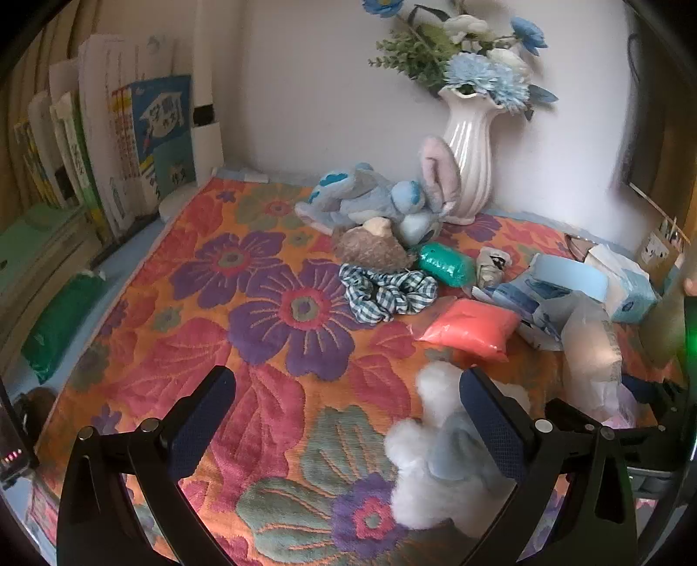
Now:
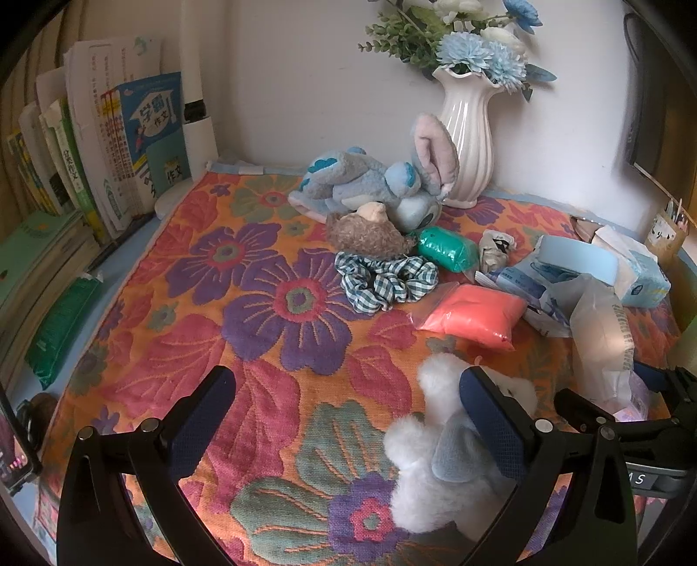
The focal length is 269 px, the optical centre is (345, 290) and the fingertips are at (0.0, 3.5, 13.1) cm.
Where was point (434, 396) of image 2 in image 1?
[431, 401]
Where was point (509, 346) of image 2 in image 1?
[502, 357]
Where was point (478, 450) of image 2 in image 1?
[472, 451]
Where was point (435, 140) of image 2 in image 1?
[441, 161]
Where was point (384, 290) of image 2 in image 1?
[386, 302]
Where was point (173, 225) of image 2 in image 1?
[178, 228]
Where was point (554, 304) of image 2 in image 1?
[546, 319]
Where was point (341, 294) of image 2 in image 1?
[344, 305]
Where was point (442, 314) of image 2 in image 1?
[440, 326]
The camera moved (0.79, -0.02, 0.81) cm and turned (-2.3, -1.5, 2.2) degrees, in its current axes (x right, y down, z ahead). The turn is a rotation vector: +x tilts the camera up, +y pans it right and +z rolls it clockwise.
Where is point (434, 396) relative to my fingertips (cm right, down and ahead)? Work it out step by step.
Same point in image 1: (431, 401)
Lens distortion: too large to triangulate
Depth ≈ 11.2 cm
Right of the camera ≈ 4.1 cm
Down from the camera ≈ 4.9 cm
Offset = (right, down, depth) - fingertips = (4.1, 4.9, 11.2) - (0.0, 3.5, 13.1) = (4.1, 1.4, -1.9) cm
Between the fingers? maybe
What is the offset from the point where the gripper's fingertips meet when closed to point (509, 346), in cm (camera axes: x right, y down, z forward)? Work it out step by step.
Same point in image 1: (502, 357)
Lens distortion: too large to triangulate
Depth ≈ 13.0 cm
Right of the camera ≈ 9.3 cm
Down from the camera ≈ 3.2 cm
Offset = (right, down, depth) - fingertips = (9.3, 3.2, 13.0) - (0.0, 3.5, 13.1) = (9.3, -0.3, -0.1) cm
Between the fingers? no
